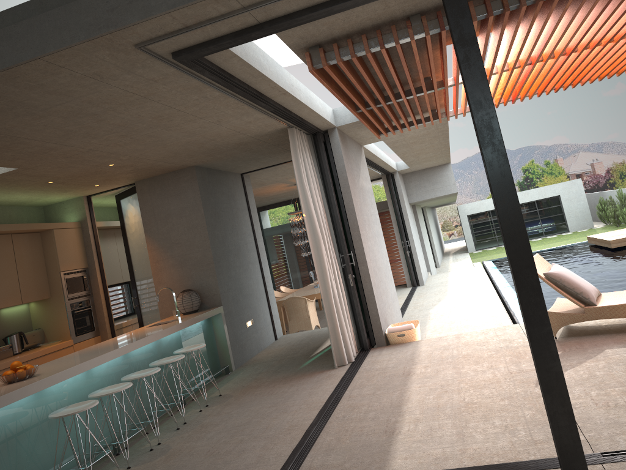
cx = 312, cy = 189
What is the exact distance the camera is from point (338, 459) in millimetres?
3786

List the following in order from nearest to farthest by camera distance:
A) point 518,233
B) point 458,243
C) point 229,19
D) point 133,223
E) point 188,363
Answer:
point 518,233
point 229,19
point 188,363
point 133,223
point 458,243

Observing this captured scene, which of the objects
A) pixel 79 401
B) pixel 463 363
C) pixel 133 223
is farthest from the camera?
pixel 133 223

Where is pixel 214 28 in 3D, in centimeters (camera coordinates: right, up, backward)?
(-62, 102, -344)

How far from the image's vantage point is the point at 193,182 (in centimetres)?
783

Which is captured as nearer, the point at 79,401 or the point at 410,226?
the point at 79,401

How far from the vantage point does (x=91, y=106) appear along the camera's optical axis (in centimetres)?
437

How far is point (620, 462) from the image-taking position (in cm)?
288

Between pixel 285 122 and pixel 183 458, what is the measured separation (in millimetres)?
3669

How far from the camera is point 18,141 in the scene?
4857mm

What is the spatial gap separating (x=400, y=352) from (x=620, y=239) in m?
9.85

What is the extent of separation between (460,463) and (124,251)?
7573 mm

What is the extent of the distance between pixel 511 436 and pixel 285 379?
10.8 ft

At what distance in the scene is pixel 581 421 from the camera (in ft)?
11.6

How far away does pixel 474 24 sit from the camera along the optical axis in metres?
3.85

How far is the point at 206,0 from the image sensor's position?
306cm

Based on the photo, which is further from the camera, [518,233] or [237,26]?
[237,26]

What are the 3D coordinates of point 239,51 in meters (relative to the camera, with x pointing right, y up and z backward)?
(-0.55, 1.03, -4.03)

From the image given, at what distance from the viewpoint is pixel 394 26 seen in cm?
393

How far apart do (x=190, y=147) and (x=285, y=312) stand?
21.6 feet

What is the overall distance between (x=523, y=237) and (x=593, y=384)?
1.99m

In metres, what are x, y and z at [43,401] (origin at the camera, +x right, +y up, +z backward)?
(-2.23, -1.75, -4.46)

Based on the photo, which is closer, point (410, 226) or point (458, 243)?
point (410, 226)
